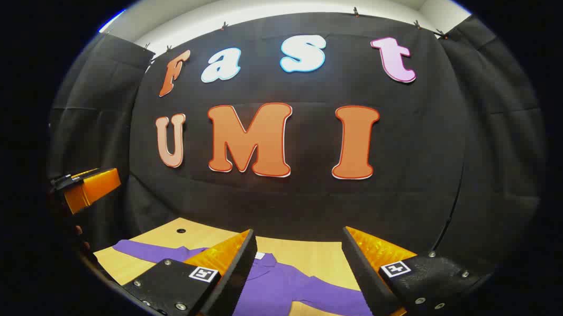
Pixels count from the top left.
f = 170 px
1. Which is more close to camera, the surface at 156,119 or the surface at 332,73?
surface at 332,73
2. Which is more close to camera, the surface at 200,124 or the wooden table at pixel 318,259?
wooden table at pixel 318,259
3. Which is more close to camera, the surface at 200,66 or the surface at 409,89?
surface at 409,89
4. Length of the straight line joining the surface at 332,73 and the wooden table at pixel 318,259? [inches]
32.3
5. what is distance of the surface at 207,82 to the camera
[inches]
26.2
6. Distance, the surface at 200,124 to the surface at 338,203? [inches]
28.0
